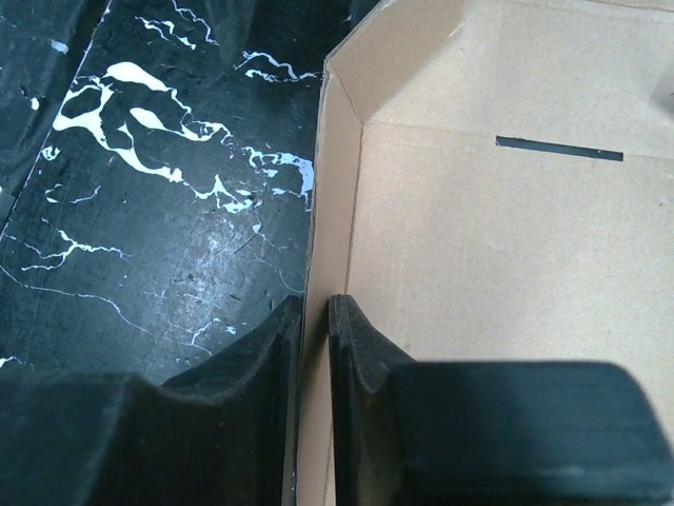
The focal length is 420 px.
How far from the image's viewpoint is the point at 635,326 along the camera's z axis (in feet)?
0.607

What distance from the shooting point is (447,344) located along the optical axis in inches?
7.19

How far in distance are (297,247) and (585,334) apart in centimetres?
13.4

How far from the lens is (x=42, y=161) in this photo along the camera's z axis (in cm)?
17.2

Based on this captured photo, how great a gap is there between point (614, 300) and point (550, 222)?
0.046m

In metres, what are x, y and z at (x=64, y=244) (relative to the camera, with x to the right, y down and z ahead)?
(-0.115, -0.005, 0.172)

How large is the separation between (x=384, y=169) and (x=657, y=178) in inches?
4.88

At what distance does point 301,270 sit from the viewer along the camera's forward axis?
0.178 metres

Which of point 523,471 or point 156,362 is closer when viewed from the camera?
point 523,471

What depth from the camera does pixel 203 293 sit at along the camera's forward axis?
175mm

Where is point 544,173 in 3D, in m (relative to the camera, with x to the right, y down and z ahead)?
(0.092, -0.037, 0.183)

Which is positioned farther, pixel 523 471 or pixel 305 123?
pixel 305 123

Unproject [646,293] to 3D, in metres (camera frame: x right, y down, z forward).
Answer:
(0.139, 0.017, 0.185)

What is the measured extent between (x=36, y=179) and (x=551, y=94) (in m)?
0.226

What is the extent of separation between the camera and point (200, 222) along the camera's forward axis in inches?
6.91

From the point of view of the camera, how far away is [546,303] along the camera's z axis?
18.4 centimetres

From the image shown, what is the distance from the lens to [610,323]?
0.606ft

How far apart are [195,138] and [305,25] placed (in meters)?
0.069

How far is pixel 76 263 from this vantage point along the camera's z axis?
17.3 centimetres
